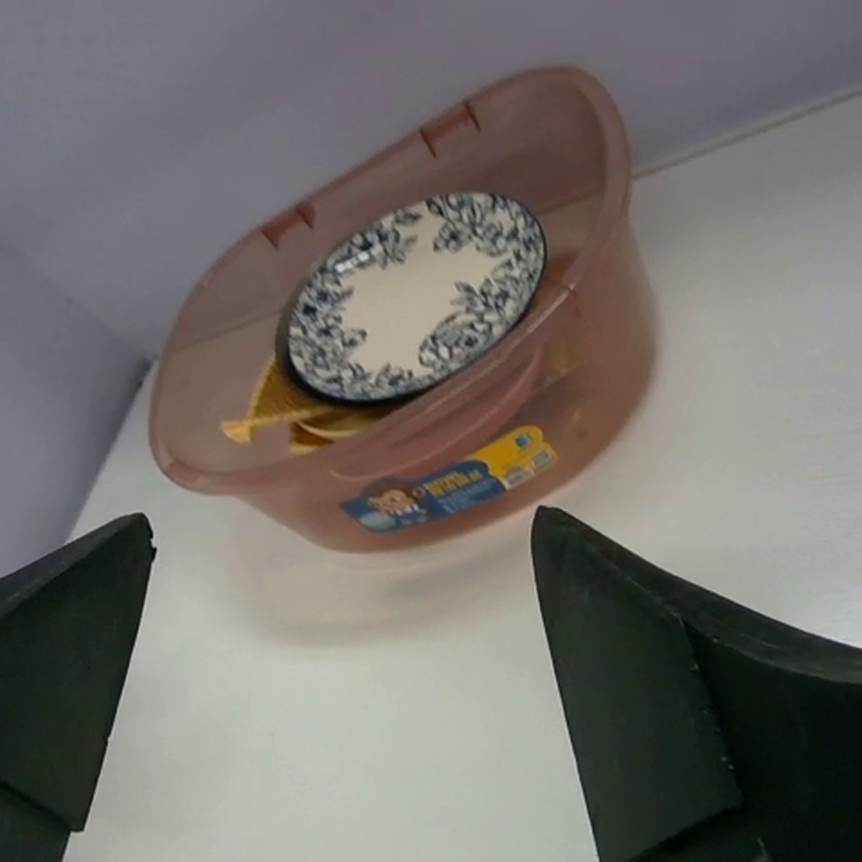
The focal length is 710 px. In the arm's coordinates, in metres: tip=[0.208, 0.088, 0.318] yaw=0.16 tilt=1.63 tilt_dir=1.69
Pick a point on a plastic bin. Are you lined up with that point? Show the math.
Plastic bin: at (483, 445)
Spot straight below the gripper: (719, 850)
Gap right in the picture: about -0.044 m
Gap up in the picture: about 0.208 m
Picture right, in the arm's axes = (cos(yaw), sin(yaw)) = (cos(0.16), sin(0.16)) = (0.987, 0.159)
Picture up, in the arm's axes = (-sin(yaw), cos(yaw)) = (-0.159, 0.987)
Move = gap right * picture right + gap up * picture up = -0.044 * (0.987, 0.159) + 0.208 * (-0.159, 0.987) = (-0.076, 0.198) m
New position = tip + move = (0.208, 0.088) + (-0.076, 0.198) = (0.132, 0.286) m
Distance to move = sqrt((-0.076)^2 + 0.198^2) = 0.212 m
Lined up (within 0.02 m)? 0.212 >= 0.02, so no
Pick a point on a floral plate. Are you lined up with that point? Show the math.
Floral plate: at (436, 279)
Spot straight below the gripper: (719, 850)
Gap right in the picture: about -0.059 m
Gap up in the picture: about 0.394 m
Picture right, in the arm's axes = (cos(yaw), sin(yaw)) = (cos(0.16), sin(0.16)) = (0.987, 0.159)
Picture up, in the arm's axes = (-sin(yaw), cos(yaw)) = (-0.159, 0.987)
Move = gap right * picture right + gap up * picture up = -0.059 * (0.987, 0.159) + 0.394 * (-0.159, 0.987) = (-0.121, 0.379) m
New position = tip + move = (0.208, 0.088) + (-0.121, 0.379) = (0.087, 0.467) m
Distance to move = sqrt((-0.121)^2 + 0.379^2) = 0.398 m
Lined up (within 0.02 m)? 0.398 >= 0.02, so no
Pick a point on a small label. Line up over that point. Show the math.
Small label: at (391, 504)
Spot straight below the gripper: (719, 850)
Gap right in the picture: about -0.121 m
Gap up in the picture: about 0.208 m
Picture right, in the arm's axes = (cos(yaw), sin(yaw)) = (cos(0.16), sin(0.16)) = (0.987, 0.159)
Picture up, in the arm's axes = (-sin(yaw), cos(yaw)) = (-0.159, 0.987)
Move = gap right * picture right + gap up * picture up = -0.121 * (0.987, 0.159) + 0.208 * (-0.159, 0.987) = (-0.152, 0.186) m
New position = tip + move = (0.208, 0.088) + (-0.152, 0.186) = (0.056, 0.274) m
Distance to move = sqrt((-0.152)^2 + 0.186^2) = 0.240 m
Lined up before moving (within 0.02 m)? 0.240 >= 0.02, so no
